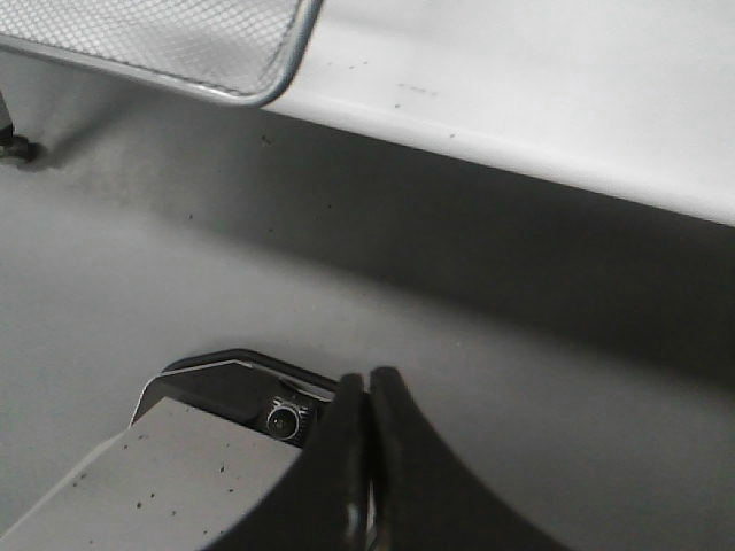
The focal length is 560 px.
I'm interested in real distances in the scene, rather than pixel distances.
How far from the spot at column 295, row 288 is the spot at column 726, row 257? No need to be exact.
about 73 centimeters
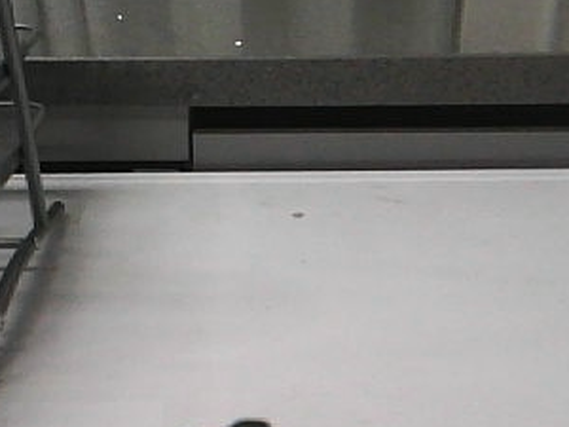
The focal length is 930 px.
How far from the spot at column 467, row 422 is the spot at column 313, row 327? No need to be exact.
about 11 centimeters
